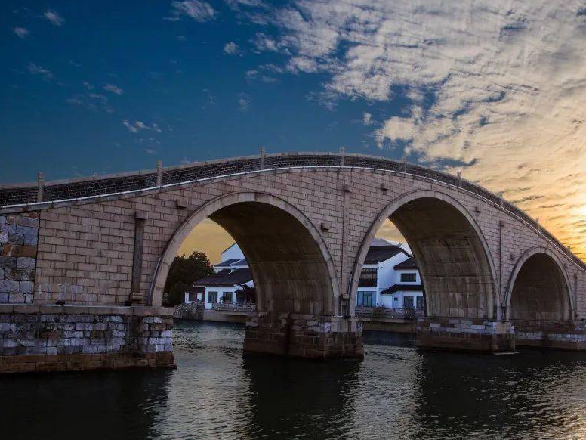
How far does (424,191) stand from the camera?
31.5m

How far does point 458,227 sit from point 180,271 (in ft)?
167

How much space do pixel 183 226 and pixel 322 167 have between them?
25.8ft

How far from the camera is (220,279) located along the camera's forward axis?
70369 millimetres

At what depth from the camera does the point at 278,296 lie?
97.2 feet

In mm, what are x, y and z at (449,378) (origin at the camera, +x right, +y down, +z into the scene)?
(6517, 6589, 23325)

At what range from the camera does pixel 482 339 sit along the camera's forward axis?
113 ft

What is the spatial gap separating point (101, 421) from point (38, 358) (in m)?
5.44

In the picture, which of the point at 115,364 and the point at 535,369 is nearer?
the point at 115,364

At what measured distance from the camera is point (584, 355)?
37.1m

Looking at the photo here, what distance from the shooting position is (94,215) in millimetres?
19647

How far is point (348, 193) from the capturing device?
27.5m

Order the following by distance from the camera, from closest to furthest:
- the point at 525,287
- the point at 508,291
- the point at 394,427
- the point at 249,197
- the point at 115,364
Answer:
the point at 394,427
the point at 115,364
the point at 249,197
the point at 508,291
the point at 525,287

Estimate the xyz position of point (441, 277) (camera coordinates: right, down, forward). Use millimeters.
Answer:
(9975, 3887, 37866)

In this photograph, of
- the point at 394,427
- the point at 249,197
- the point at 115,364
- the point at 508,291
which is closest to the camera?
the point at 394,427

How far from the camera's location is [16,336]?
57.6ft

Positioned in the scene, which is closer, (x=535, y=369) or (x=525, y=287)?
(x=535, y=369)

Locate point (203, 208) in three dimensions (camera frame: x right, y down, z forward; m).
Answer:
(-3.41, -0.44, 22.36)

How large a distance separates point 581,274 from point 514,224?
414 inches

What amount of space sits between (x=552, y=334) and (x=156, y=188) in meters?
34.1

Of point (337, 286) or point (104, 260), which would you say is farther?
point (337, 286)

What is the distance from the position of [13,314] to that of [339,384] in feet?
34.9

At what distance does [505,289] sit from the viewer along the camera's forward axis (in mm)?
35725
